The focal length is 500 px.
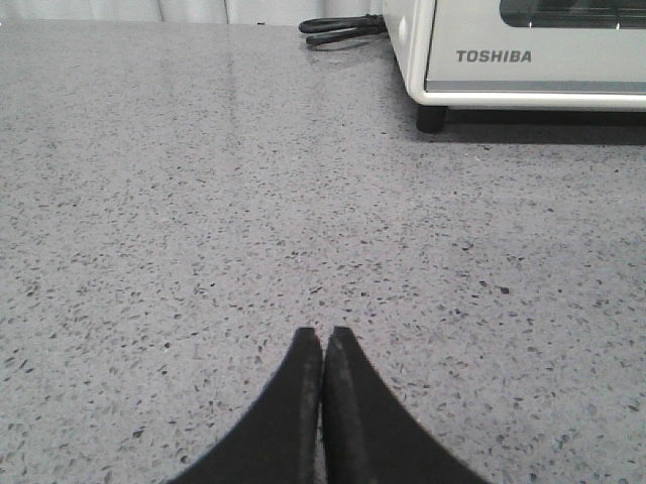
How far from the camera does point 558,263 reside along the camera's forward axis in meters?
0.210

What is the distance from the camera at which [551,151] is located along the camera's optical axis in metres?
0.293

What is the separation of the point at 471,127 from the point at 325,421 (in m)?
0.269

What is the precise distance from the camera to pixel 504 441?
0.146 metres

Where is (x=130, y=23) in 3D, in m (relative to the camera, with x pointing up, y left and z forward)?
(0.232, 0.225, 0.586)

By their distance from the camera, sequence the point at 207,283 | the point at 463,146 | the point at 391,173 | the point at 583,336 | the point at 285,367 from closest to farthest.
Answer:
the point at 285,367, the point at 583,336, the point at 207,283, the point at 391,173, the point at 463,146

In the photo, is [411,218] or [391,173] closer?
[411,218]

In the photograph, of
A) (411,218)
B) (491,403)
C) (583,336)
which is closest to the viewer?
(491,403)

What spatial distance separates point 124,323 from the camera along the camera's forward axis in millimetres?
188

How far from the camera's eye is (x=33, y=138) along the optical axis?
324 mm

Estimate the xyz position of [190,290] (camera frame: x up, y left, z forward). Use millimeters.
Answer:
(-28, 54, 201)

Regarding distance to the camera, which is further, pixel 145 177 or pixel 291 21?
pixel 291 21

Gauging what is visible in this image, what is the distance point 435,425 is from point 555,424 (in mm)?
36

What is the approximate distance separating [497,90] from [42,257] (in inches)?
9.76

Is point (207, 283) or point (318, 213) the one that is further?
point (318, 213)

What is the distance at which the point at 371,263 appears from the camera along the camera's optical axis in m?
0.213

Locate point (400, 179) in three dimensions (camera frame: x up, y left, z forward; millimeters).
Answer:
(23, -42, 271)

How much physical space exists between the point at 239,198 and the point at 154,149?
0.084 m

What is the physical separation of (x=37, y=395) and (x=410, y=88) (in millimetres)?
233

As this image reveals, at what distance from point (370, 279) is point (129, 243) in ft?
0.366

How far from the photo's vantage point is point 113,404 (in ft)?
0.522

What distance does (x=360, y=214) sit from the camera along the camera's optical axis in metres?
0.244

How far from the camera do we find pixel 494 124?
328 mm
